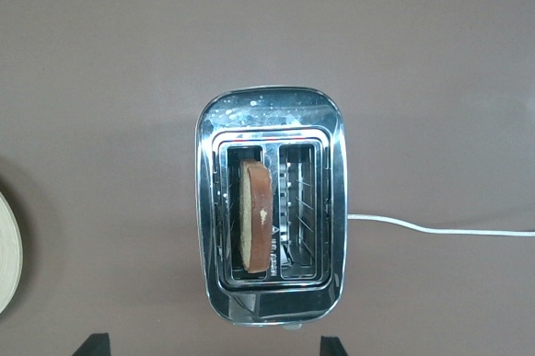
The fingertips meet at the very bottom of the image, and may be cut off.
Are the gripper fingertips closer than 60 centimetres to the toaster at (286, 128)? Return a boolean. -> True
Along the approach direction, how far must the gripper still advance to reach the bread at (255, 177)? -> Close to 16.2 centimetres.
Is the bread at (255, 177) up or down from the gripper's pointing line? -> To aim directly at the bread at (255, 177), the end effector must shift, in its own frame, up.
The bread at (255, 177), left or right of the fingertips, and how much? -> 2.4 centimetres to the right or so.
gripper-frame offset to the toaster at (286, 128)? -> It's 5.6 centimetres to the right, 12.2 centimetres up and 20.2 centimetres forward in the gripper's frame.
